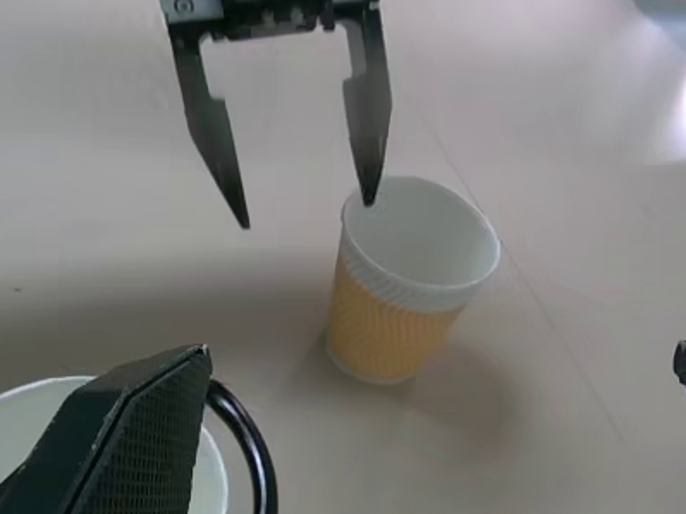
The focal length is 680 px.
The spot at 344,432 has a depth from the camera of 319mm.
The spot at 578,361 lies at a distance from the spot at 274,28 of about 264mm.
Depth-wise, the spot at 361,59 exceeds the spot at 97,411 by 174mm.
